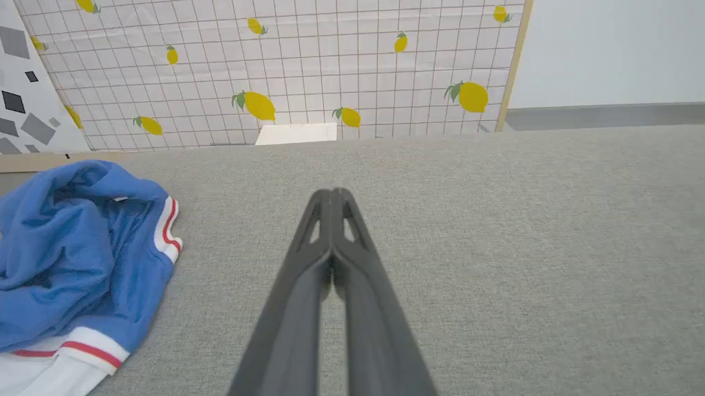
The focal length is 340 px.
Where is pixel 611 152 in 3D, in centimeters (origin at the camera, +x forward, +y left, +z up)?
(41.7, -30.7, 5.5)

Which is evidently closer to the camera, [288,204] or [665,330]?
[665,330]

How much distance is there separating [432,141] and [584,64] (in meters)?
0.965

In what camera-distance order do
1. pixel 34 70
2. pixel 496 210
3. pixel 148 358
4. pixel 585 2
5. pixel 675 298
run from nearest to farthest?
pixel 148 358
pixel 675 298
pixel 496 210
pixel 34 70
pixel 585 2

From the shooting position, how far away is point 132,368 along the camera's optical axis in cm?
21.4

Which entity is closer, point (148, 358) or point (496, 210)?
point (148, 358)

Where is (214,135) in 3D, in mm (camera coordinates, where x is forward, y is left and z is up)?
(973, 420, 192)

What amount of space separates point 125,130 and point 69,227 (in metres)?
0.927

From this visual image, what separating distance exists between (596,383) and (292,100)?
860mm

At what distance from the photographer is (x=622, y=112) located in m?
1.199

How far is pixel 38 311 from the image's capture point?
7.79 inches

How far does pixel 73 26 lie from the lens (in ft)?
2.451

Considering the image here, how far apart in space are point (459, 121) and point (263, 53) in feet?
1.903

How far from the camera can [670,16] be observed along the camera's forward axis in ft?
3.281

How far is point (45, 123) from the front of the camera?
0.913m

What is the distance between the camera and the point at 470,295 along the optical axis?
25.6 cm

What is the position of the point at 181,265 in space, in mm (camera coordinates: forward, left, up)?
(277, 146, -58)

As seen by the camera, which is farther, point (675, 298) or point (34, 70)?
point (34, 70)

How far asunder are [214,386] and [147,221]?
0.496ft

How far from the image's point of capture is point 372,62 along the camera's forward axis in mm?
861

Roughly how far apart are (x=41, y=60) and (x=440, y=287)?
45.12 inches

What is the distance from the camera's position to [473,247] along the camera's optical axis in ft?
0.953

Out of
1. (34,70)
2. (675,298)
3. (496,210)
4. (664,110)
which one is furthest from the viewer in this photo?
(664,110)
